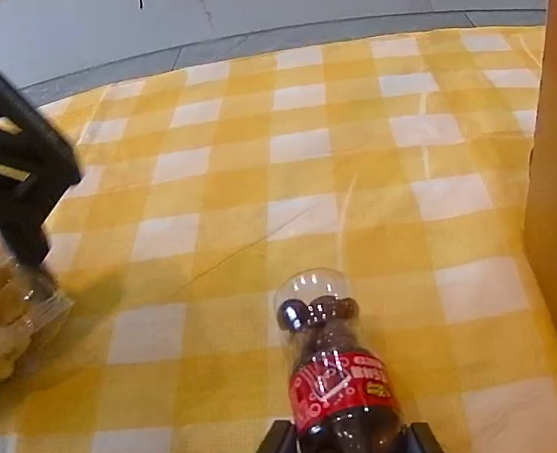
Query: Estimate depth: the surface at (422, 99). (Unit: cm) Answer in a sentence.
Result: The distance from the camera to the surface at (422, 99) is 30.1 cm.
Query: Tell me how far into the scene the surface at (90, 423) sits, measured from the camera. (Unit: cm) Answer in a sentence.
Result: The estimated depth of the surface at (90, 423) from the camera is 18.4 cm.
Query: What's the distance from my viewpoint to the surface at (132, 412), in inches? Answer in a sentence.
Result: The estimated depth of the surface at (132, 412) from the camera is 7.3 in.
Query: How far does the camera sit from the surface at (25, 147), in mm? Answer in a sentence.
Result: In this image, the depth of the surface at (25, 147) is roughly 173 mm.
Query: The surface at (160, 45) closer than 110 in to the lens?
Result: yes
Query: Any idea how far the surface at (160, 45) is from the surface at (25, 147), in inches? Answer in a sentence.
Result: The surface at (25, 147) lies at a distance from the surface at (160, 45) of about 57.4 in.
